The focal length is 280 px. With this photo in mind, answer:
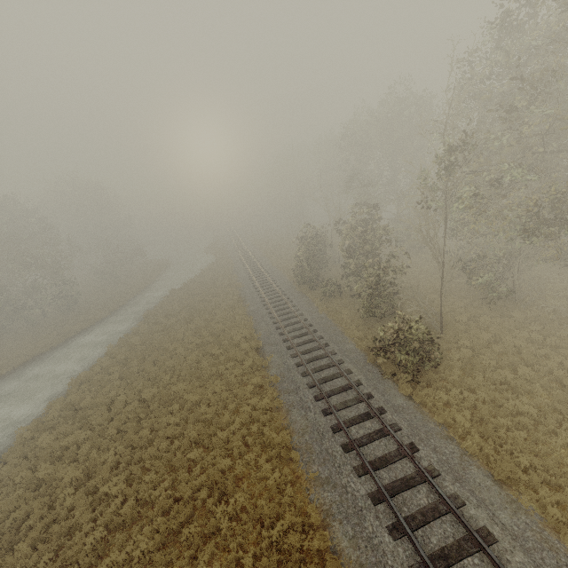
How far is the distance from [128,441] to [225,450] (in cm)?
524

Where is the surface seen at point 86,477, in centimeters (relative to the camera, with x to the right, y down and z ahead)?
(-890, 870, 1280)

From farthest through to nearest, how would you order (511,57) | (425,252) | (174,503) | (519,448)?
(425,252) → (511,57) → (174,503) → (519,448)

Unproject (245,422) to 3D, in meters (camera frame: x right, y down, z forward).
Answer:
(-1.87, 6.67, 13.73)

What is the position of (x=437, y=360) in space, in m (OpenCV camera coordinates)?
(7.54, 3.78, 13.99)

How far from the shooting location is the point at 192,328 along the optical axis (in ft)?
81.3

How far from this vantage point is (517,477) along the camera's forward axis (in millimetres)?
9219

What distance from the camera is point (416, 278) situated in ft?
85.7

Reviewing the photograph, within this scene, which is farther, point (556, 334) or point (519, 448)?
point (556, 334)

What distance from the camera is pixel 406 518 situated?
8.43 metres

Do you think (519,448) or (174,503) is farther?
(174,503)

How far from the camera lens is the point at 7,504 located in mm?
11898

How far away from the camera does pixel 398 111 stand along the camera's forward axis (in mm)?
29016

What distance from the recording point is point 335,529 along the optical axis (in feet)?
28.8

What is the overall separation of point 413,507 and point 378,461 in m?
1.65

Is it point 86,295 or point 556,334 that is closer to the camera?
point 556,334

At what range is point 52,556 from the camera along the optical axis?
33.0ft

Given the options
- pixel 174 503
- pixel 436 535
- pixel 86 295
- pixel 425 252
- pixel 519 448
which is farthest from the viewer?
pixel 86 295

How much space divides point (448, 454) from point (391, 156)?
1236 inches

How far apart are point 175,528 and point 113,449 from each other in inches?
222

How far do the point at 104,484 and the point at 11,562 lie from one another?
122 inches

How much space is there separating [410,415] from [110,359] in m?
21.1

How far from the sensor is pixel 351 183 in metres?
30.6
